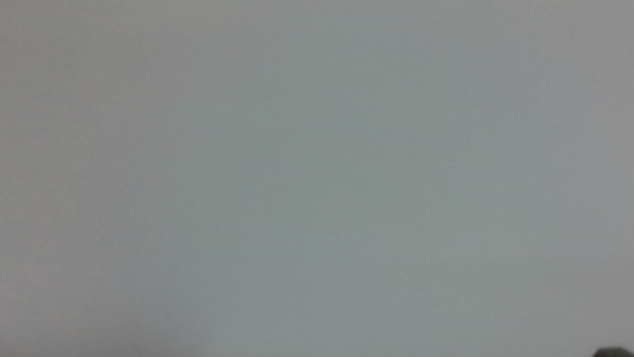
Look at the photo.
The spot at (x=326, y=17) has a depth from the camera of 18.8 in.
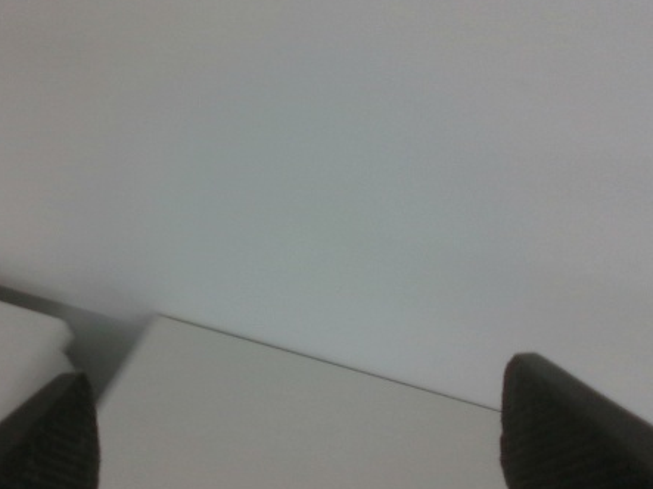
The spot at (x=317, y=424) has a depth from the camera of 22.7 in.
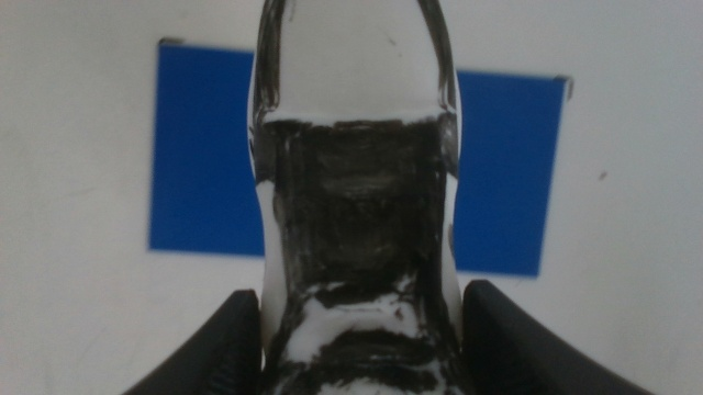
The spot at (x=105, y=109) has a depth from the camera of 9.2 in.
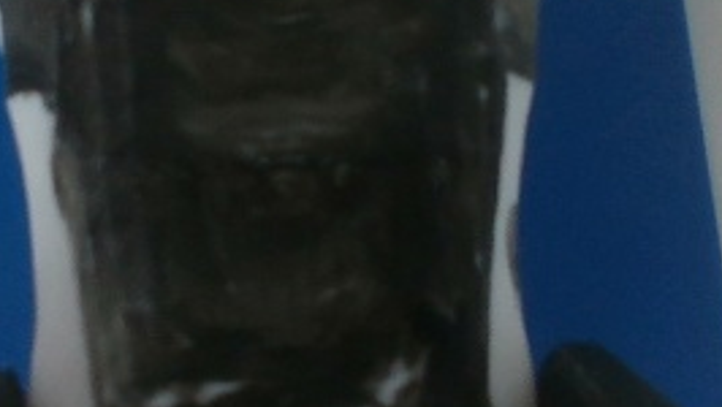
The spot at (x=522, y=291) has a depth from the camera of 6.3 in.
